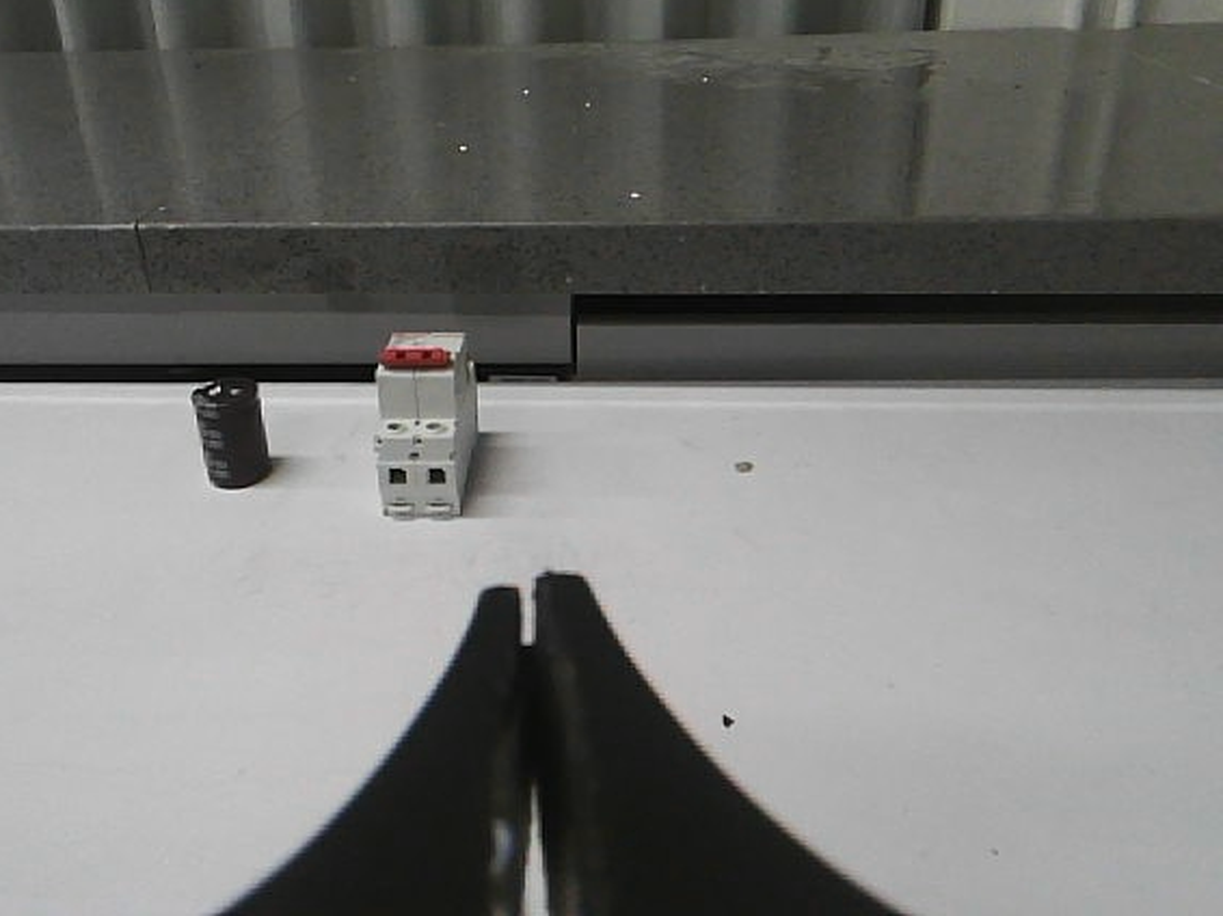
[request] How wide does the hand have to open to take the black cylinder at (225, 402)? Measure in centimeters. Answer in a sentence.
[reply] The width across the black cylinder at (225, 402) works out to 2.7 centimeters.
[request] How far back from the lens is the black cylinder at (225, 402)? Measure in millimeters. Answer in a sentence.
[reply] The black cylinder at (225, 402) appears at a camera distance of 492 millimeters.
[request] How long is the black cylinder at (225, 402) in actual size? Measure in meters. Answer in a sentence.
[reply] At full length, the black cylinder at (225, 402) measures close to 0.052 meters.
